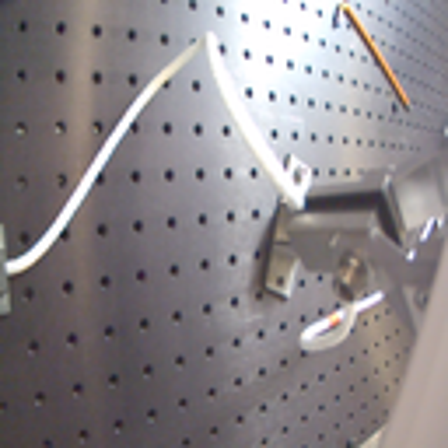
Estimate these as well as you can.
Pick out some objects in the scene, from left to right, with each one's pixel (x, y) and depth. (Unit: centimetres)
- metal pegboard: [152, 320]; 24.2 cm
- gray metal bracket: [281, 264]; 30.4 cm

